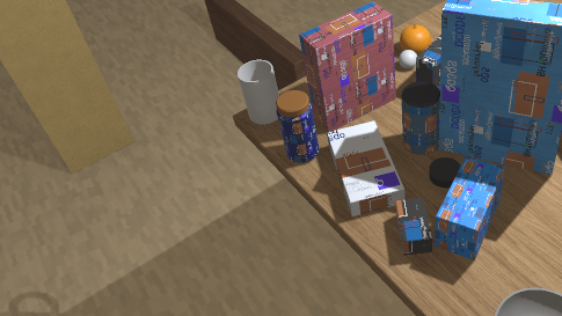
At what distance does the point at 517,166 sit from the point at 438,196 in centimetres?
14.8

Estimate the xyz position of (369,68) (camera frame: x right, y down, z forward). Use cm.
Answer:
(16.2, -16.4, 103.1)

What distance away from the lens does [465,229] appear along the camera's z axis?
31.65 inches

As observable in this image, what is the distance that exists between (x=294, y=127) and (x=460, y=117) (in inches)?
10.96

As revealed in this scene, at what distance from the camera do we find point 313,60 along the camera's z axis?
97.8 centimetres

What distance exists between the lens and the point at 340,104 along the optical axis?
3.449 ft

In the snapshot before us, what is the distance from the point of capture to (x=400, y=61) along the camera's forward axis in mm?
1160

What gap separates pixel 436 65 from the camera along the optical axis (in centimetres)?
104.4

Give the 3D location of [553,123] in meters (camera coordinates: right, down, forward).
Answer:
(0.418, -0.053, 0.847)

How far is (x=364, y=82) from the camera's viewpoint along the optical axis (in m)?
1.05

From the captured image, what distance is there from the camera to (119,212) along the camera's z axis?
2307mm

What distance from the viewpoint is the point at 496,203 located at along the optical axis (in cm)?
88.2

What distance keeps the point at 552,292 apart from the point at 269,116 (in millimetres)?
592

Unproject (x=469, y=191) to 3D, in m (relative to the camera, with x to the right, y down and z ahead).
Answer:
(0.282, 0.050, 0.838)

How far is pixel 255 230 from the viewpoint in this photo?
83.63 inches
